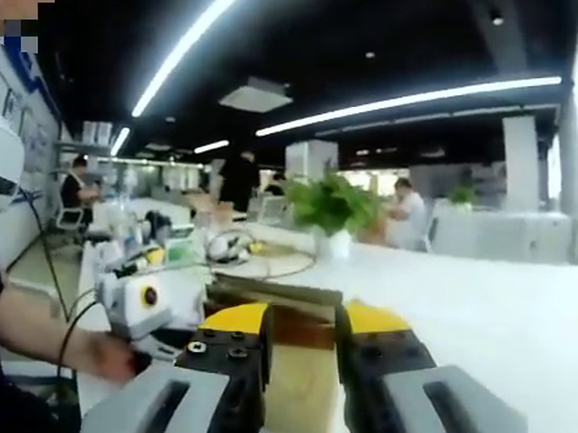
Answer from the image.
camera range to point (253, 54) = 3.04 m.
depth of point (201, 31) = 2.13 m.
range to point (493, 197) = 4.14 m.
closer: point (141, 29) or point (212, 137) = Point (141, 29).
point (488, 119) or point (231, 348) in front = Point (231, 348).
